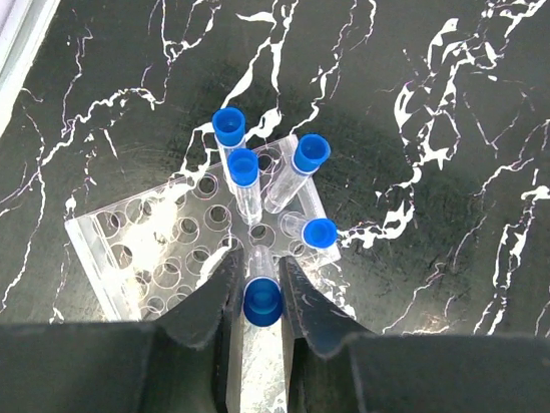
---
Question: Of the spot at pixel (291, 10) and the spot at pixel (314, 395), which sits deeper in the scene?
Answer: the spot at pixel (291, 10)

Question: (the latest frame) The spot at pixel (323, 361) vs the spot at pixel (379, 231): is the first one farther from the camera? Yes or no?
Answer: no

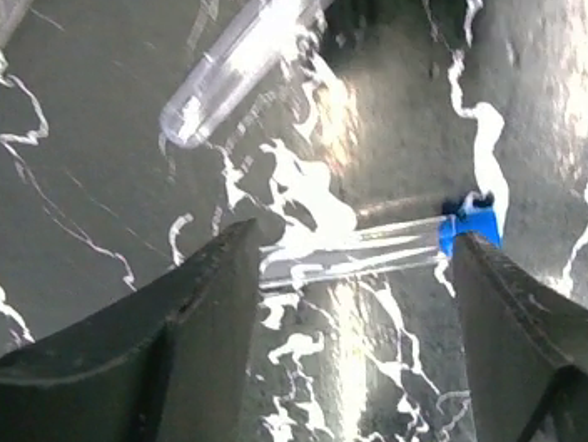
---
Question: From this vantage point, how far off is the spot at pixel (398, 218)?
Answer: roughly 19.9 cm

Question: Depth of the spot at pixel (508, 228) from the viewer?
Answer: roughly 19.2 cm

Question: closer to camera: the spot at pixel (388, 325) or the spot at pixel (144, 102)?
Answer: the spot at pixel (144, 102)

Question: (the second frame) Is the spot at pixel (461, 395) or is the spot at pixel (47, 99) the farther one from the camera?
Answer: the spot at pixel (461, 395)

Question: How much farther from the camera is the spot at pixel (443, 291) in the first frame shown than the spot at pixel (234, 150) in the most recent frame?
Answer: 7.1 cm

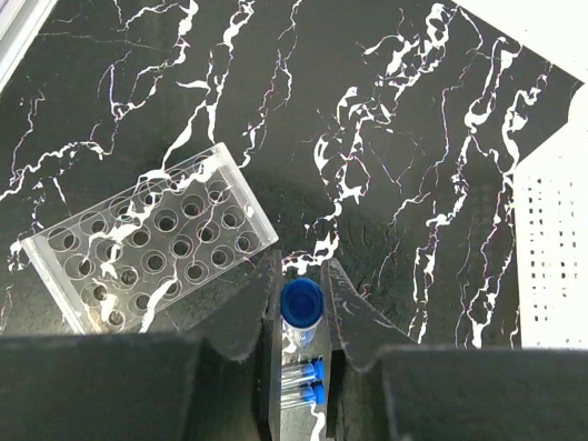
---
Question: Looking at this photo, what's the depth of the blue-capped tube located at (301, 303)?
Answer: roughly 12.6 cm

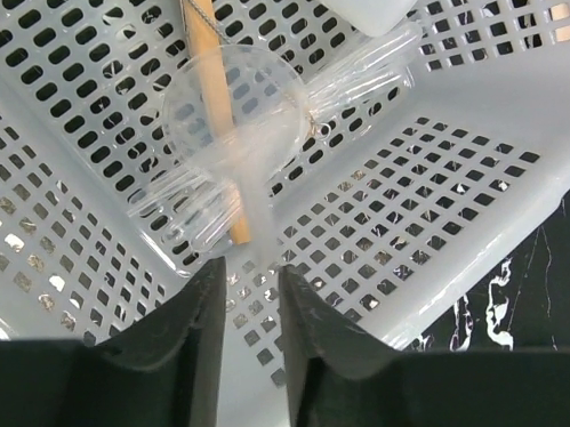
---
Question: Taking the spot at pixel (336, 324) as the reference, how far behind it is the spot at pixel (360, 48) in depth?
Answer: roughly 13.0 cm

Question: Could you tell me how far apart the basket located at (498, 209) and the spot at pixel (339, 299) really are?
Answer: roughly 8.2 cm

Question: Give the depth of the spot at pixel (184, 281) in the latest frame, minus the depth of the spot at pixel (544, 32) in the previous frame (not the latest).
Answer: -15.5 cm

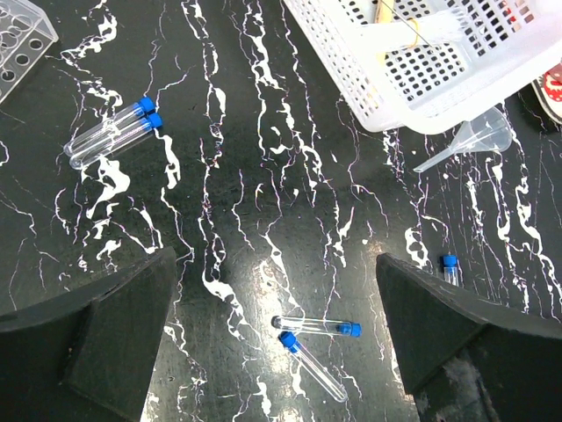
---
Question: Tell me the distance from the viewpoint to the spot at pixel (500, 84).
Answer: roughly 31.0 cm

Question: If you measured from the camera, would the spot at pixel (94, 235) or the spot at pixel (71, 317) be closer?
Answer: the spot at pixel (71, 317)

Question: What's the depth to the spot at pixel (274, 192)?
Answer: roughly 34.6 cm

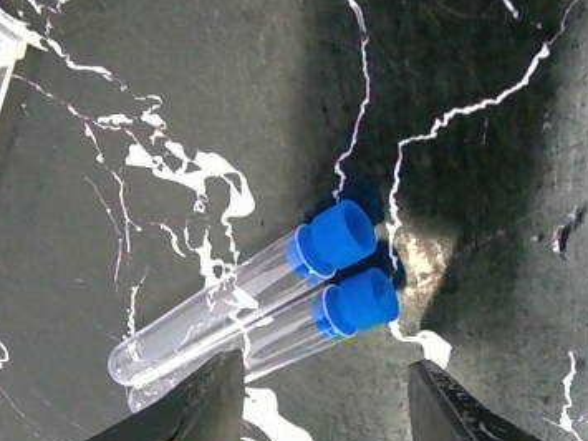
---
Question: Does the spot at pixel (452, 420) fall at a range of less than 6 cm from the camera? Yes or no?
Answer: no

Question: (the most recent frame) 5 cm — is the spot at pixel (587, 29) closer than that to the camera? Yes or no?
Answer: no

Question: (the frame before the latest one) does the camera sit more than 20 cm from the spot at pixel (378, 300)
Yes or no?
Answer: yes

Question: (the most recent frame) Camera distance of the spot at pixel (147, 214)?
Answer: roughly 15.8 cm

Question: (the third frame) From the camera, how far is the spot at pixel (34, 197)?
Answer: roughly 28.8 cm

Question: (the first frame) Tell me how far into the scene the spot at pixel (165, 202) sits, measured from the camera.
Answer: roughly 24.1 cm

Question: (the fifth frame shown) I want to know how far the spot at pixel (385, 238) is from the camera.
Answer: roughly 37.0 cm

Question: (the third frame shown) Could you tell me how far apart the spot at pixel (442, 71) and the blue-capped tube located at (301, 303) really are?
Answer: roughly 32.4 cm

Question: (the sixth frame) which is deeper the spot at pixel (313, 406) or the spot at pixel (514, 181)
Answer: the spot at pixel (313, 406)

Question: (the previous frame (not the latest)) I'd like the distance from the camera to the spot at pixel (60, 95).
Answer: roughly 30.9 cm

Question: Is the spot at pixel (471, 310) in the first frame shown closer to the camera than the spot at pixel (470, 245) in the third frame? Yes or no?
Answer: yes

